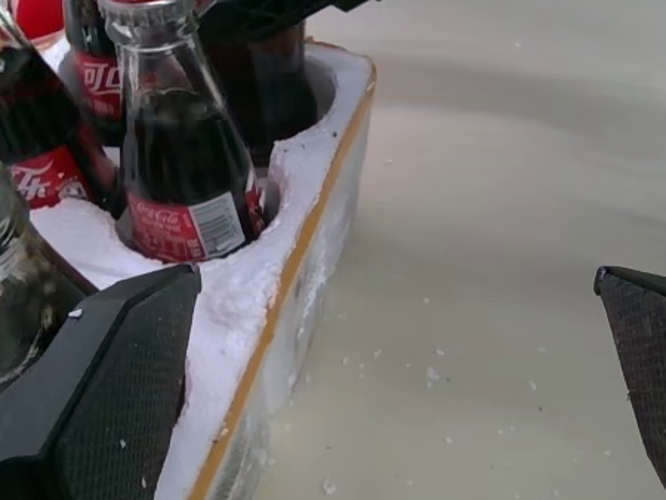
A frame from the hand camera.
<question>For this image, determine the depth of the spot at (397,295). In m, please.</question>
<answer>Roughly 0.317 meters from the viewpoint.</answer>
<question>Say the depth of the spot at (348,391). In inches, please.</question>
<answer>The camera is 11.0 inches from the spot at (348,391).</answer>
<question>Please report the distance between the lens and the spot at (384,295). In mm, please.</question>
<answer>317 millimeters or so.</answer>
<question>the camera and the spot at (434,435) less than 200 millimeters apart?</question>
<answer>no</answer>
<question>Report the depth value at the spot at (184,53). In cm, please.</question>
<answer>18.1 centimeters.</answer>
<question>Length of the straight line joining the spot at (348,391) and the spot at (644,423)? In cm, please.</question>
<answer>Looks like 20.0 centimeters.</answer>
